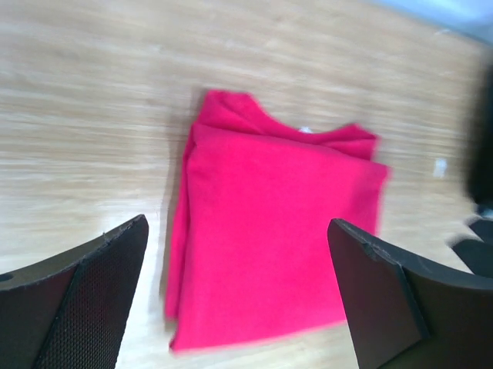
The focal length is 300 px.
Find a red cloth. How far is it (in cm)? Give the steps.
Pixel: (264, 187)
Opposite edges: (247, 341), (293, 129)
Size in the image = √((293 - 247)² + (341 - 129)²) = 217 px
Physical size ≈ 21.9 cm
Depth = focal length · physical size / size in the image = 300 · 21.9 / 217 = 30.3 cm
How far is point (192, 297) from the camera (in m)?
0.261
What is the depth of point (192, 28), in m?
0.268
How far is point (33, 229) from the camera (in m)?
0.234
